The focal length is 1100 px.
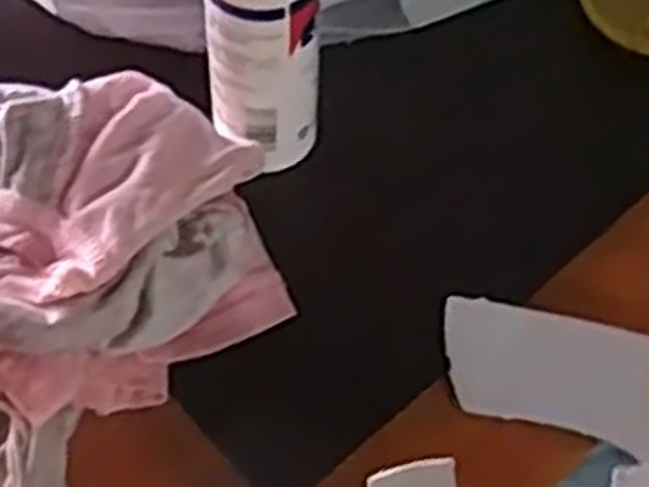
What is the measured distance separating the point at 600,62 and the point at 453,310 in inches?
5.49

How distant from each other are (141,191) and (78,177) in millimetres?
21

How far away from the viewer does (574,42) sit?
44.3 cm

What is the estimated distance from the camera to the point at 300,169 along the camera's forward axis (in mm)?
408

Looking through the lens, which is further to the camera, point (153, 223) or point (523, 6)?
point (523, 6)

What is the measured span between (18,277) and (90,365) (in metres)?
0.037

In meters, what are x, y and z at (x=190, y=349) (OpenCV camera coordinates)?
(-0.044, 0.035, 0.357)

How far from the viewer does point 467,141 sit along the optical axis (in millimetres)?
425

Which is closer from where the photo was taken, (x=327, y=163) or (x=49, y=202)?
(x=49, y=202)

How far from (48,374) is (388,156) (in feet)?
0.514

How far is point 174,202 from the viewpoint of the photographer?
333 millimetres

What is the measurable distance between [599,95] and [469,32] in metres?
0.056

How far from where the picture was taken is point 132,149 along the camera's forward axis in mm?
342

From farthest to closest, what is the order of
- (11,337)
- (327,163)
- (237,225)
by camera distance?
(327,163), (237,225), (11,337)

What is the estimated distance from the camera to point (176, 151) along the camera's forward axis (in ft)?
1.136

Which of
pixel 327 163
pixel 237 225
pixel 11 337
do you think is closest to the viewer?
pixel 11 337

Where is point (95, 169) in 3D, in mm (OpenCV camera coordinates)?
(-70, -23, 335)

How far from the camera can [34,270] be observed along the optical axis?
0.332 metres

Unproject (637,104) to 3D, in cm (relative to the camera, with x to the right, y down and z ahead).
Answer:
(11.8, -5.2, 43.0)

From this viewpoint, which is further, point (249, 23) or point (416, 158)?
point (416, 158)

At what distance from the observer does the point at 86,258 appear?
0.323 m

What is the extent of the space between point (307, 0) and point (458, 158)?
0.340 feet

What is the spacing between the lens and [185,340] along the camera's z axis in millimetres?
357
